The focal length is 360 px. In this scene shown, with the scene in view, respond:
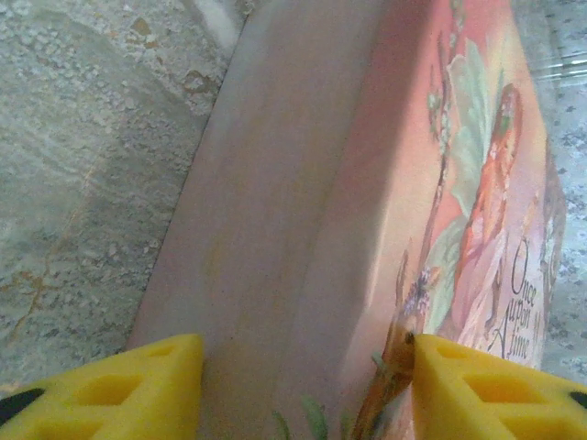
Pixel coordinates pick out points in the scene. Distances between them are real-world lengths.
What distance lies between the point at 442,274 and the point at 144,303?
0.096m

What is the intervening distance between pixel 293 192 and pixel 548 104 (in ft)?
2.134

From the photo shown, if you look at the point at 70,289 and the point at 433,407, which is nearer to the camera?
the point at 433,407

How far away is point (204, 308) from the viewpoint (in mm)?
97

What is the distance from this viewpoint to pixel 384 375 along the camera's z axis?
0.080 meters

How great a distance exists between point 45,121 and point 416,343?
0.115 m

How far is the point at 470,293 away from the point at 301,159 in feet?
0.231

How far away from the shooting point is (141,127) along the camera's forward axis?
0.119 m

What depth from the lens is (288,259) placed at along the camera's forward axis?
0.279 ft

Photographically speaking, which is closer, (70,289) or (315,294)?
(315,294)

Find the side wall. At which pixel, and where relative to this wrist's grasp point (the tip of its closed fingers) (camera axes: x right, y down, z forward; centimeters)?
(275,229), offset (-0.7, -3.3, -0.2)

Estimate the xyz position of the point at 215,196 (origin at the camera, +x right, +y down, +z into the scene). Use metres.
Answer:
(-0.026, -0.008, 0.114)

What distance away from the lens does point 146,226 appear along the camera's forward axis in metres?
0.124

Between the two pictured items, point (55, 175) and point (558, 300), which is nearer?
point (55, 175)

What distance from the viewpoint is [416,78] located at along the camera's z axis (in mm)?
79

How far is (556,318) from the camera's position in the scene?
25.82 inches

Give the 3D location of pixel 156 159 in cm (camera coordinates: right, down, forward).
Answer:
(-4.9, -2.1, 12.4)

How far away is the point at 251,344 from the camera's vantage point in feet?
0.276
